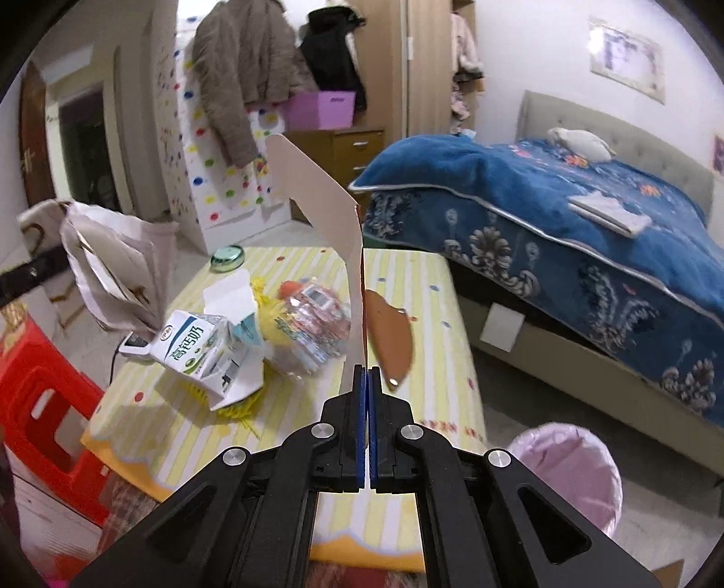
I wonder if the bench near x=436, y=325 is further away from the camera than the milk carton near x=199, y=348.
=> Yes.
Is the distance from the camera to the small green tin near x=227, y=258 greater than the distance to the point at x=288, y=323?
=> Yes.
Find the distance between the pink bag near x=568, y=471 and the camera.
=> The depth is 13.5 inches.
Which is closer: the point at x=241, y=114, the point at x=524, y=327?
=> The point at x=524, y=327 is closest.
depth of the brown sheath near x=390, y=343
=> 12.4 inches from the camera.
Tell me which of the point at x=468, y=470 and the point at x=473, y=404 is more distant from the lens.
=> The more distant is the point at x=473, y=404.
